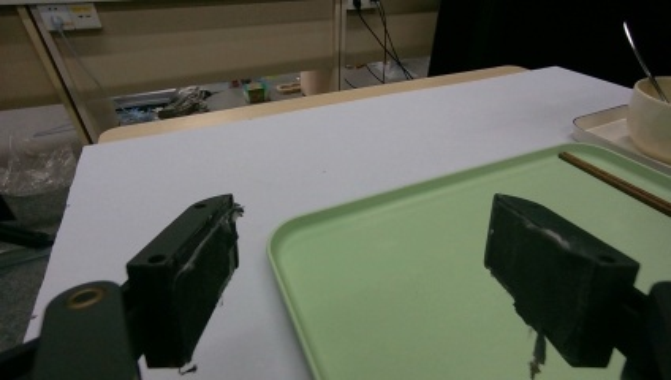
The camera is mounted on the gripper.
Is the tray @ column 412, row 262 nearer the camera than point column 507, row 322, or is it the reverse? Answer in a sentence.
Between the tray @ column 412, row 262 and point column 507, row 322, the lens is nearest to point column 507, row 322.
For the log: distance between point column 393, row 91 and the tray @ column 412, row 262? Answer in a sentence.
The vector from point column 393, row 91 to the tray @ column 412, row 262 has a length of 405 millimeters.
Which one is more distant from the lens: point column 409, row 51 or point column 239, row 201? Answer in a sentence.
Between point column 409, row 51 and point column 239, row 201, the one lying at greater depth is point column 409, row 51.
What depth would a depth sensor at the camera report for point column 51, row 122? Answer in a sentence.
Point column 51, row 122 appears at a camera distance of 1949 millimeters.
